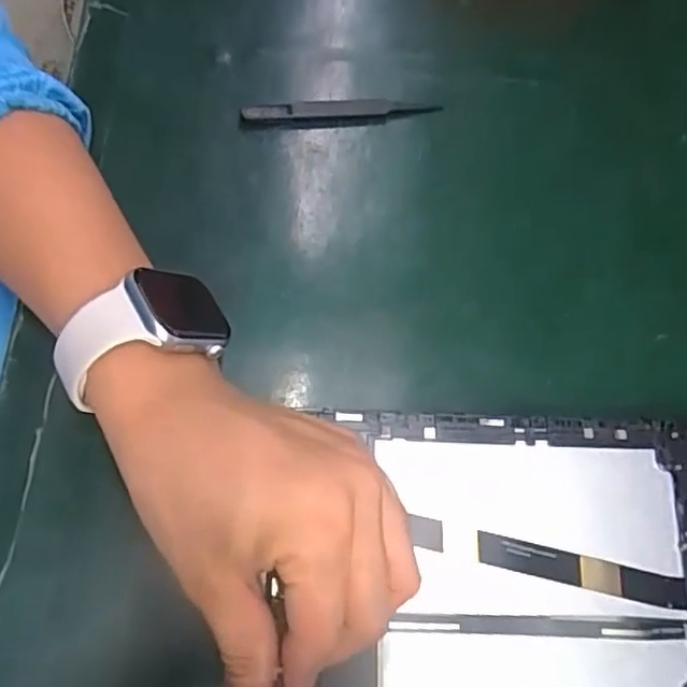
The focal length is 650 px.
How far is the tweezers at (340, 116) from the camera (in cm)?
35.6
